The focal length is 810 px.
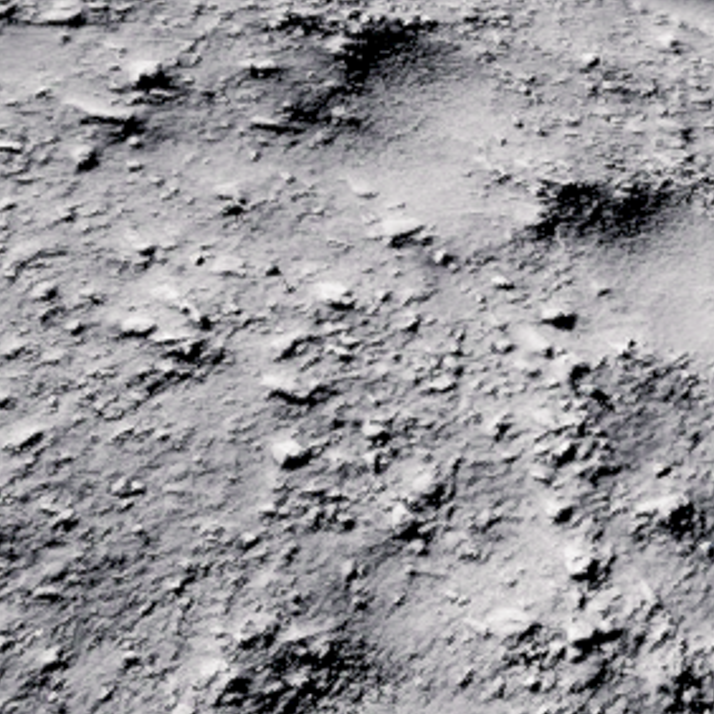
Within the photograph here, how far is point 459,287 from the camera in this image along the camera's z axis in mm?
2376

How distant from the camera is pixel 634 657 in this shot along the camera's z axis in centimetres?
163

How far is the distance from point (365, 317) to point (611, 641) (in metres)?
1.06

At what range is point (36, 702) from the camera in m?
1.42

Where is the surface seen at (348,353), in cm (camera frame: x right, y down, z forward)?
(-1, 0, 213)

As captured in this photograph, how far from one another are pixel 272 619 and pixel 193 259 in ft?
3.41

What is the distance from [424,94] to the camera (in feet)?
9.93

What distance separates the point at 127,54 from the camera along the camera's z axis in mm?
2835

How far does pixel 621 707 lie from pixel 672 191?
2.00 metres

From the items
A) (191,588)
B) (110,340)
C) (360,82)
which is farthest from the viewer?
(360,82)

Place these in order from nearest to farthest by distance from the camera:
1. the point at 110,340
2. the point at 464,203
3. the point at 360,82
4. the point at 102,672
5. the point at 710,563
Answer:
the point at 102,672
the point at 710,563
the point at 110,340
the point at 464,203
the point at 360,82

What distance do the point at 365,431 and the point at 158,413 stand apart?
0.47 metres

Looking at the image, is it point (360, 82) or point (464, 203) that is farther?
point (360, 82)

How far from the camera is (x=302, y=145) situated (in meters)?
2.69

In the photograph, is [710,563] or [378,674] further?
[710,563]

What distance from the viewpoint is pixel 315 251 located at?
2367 millimetres

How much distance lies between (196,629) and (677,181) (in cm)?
237

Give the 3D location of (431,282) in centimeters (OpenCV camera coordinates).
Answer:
(22, -20, 237)

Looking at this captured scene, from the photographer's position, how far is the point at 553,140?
3.00 meters

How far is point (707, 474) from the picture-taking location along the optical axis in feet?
6.65

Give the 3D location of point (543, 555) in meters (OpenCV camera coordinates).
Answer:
(0.43, 0.46, 1.78)

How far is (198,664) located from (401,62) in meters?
2.35

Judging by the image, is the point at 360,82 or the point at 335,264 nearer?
the point at 335,264
